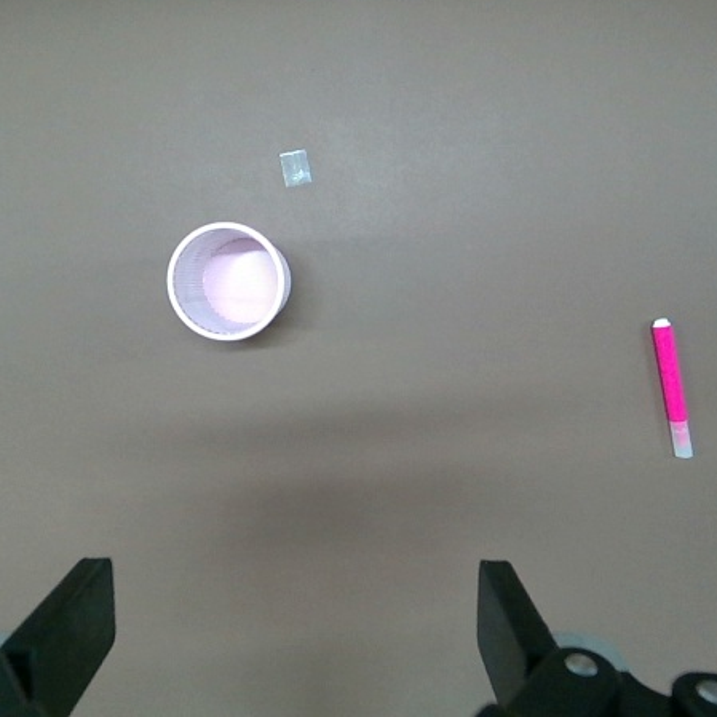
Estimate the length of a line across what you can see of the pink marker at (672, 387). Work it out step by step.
Physical size ≈ 13.6 cm
Opposite edges: (660, 318), (684, 456)
Apparent size = √((684 - 660)² + (456 - 318)²) = 140 px
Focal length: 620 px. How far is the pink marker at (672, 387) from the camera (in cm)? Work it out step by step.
Distance = focal length × physical size / apparent size = 620 × 13.6 / 140 = 60.2 cm
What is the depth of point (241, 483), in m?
0.58
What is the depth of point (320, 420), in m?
0.57
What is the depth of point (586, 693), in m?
0.10
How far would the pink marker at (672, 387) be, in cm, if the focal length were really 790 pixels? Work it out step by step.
Distance = focal length × physical size / apparent size = 790 × 13.6 / 140 = 76.7 cm
